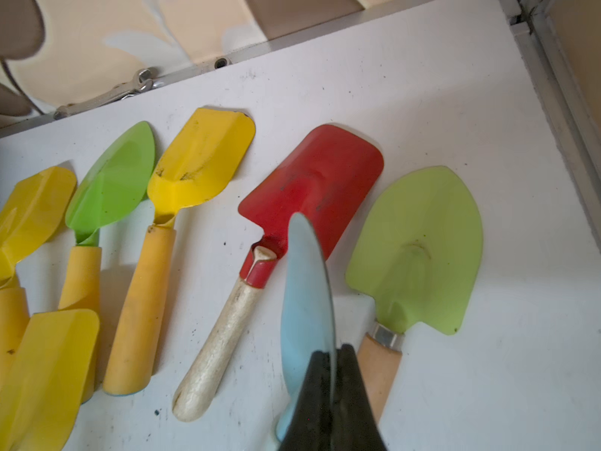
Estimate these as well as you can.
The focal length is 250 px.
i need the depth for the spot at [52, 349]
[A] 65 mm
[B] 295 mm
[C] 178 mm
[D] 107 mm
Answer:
C
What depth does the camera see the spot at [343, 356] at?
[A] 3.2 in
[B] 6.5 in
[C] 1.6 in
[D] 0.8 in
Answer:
A
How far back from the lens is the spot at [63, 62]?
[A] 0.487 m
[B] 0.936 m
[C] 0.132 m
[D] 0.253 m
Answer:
D
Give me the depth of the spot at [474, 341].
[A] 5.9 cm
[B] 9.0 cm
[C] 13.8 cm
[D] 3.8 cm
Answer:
C
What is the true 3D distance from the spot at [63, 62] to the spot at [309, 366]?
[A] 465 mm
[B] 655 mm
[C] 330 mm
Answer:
C
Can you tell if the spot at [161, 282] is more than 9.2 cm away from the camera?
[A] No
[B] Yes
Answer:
B
